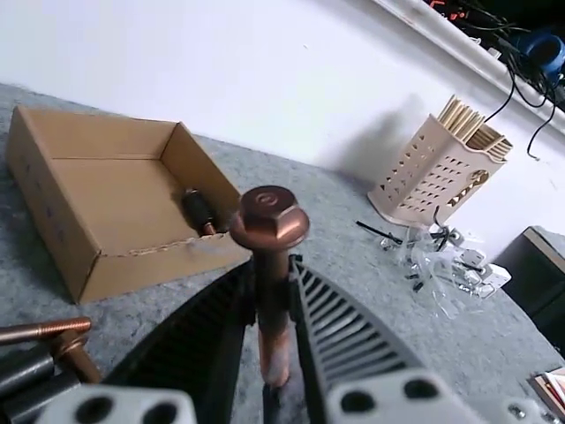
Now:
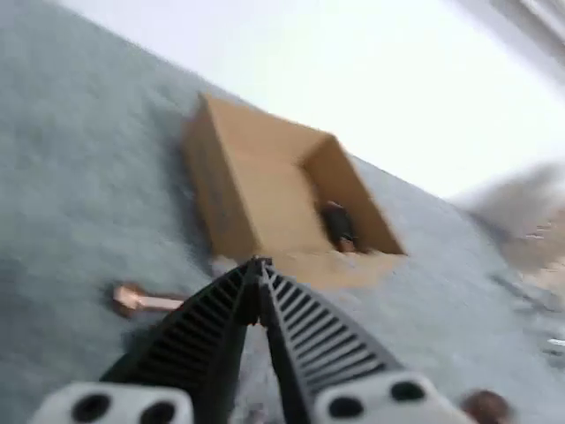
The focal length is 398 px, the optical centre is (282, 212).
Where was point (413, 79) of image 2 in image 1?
[249, 55]
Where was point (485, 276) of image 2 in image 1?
[355, 224]
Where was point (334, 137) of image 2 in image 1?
[180, 125]
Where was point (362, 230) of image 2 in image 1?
[223, 210]
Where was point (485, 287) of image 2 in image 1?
[353, 235]
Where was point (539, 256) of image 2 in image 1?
[396, 197]
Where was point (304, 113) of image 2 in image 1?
[149, 104]
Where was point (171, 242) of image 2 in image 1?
[5, 270]
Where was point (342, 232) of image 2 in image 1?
[203, 217]
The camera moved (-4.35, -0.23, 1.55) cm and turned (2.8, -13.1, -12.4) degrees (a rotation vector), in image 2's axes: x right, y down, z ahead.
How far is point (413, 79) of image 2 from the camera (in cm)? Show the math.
In image 1: (249, 55)
Lens distortion: small
Corrected for the turn = (249, 55) rotated by (-2.8, 13.1, 12.4) degrees = (372, 81)
Parallax in x = 372 − 413 = -41 px
Pixels from centre = 372 − 282 = 90 px
Depth = (focal length × move right − pixels from centre × move ahead) / parallax = (398 × (-4.35) − 90 × 1.55) / (-41) = (-1731.3 − 139.5) / (-41) = -1870.8 / (-41) = 45.6 cm
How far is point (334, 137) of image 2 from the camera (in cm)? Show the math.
In image 1: (180, 125)
Lens distortion: small
Corrected for the turn = (180, 125) rotated by (-2.8, 13.1, 12.4) degrees = (291, 138)
Parallax in x = 291 − 334 = -43 px
Pixels from centre = 291 − 282 = 9 px
Depth = (focal length × move right − pixels from centre × move ahead) / parallax = (398 × (-4.35) − 9 × 1.55) / (-43) = (-1731.3 − 13.95) / (-43) = -1745.25 / (-43) = 40.6 cm
